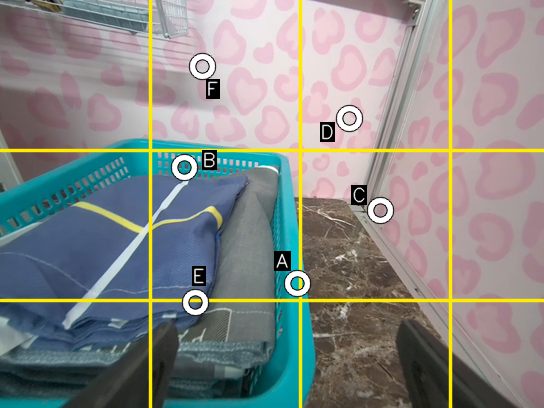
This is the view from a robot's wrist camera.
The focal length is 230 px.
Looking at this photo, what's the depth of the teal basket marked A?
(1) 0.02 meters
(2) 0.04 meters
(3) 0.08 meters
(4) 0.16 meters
4

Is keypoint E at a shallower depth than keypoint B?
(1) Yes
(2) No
1

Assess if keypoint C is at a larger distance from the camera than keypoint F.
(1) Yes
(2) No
1

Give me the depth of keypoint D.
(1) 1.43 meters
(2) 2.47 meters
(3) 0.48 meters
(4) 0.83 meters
3

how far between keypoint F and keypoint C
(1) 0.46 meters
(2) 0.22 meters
1

